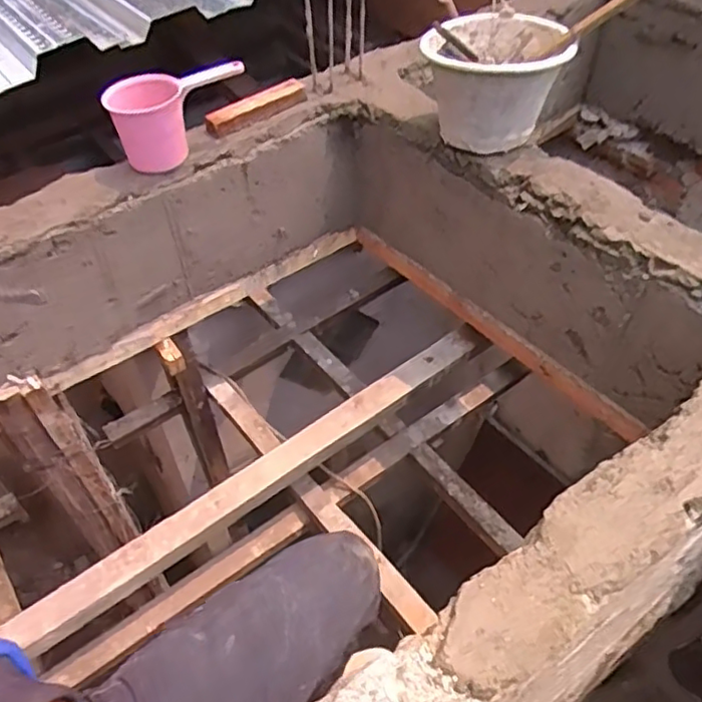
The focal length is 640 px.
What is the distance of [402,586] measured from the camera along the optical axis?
1271mm

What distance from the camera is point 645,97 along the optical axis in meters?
1.710

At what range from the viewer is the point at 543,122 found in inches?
71.71

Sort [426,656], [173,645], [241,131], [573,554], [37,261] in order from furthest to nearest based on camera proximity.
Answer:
[241,131], [37,261], [573,554], [426,656], [173,645]

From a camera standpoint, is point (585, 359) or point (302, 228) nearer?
point (585, 359)

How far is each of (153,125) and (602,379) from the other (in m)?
0.933

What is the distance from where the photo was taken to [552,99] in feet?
5.823

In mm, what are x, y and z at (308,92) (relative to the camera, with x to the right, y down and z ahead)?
(-92, -530, 1349)

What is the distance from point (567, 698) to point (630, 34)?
1.682 m

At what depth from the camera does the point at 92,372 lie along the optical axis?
131.5 cm

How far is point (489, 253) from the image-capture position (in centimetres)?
129.4

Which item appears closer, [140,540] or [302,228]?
[140,540]

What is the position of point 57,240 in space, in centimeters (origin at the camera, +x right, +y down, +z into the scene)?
(-53.8, -20.2, 114.1)

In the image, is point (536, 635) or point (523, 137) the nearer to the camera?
point (536, 635)

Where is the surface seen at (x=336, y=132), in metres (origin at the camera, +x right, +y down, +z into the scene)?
(-0.034, -0.447, 1.346)

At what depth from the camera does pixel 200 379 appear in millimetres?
1607

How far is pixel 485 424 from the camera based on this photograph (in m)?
2.830

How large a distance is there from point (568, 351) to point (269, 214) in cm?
67.3

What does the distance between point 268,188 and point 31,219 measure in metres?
0.473

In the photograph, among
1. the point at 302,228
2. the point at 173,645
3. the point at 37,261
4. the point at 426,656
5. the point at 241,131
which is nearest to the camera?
the point at 173,645

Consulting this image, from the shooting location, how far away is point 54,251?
3.753 ft

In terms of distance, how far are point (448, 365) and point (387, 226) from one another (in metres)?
0.370

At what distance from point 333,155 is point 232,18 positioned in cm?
65.3
